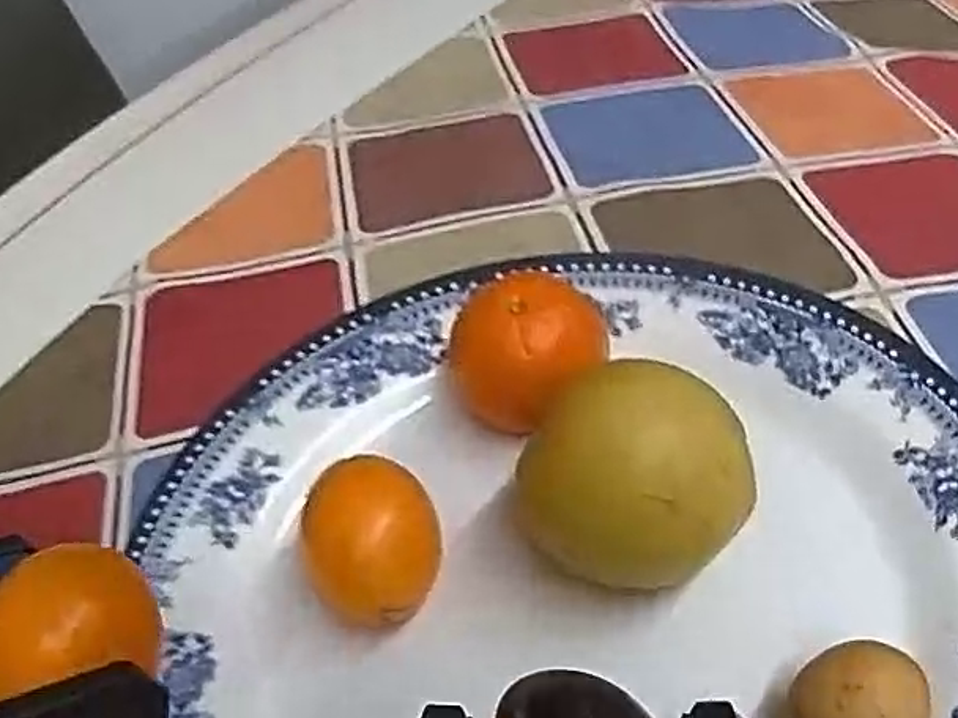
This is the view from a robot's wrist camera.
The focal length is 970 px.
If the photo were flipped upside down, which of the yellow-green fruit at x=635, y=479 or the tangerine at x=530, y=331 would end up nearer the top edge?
The yellow-green fruit.
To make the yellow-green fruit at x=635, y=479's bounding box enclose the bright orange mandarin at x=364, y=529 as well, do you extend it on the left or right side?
Left.
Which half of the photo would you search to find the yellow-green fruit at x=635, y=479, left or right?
Right.
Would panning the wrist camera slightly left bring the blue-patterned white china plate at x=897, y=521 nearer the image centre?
No.
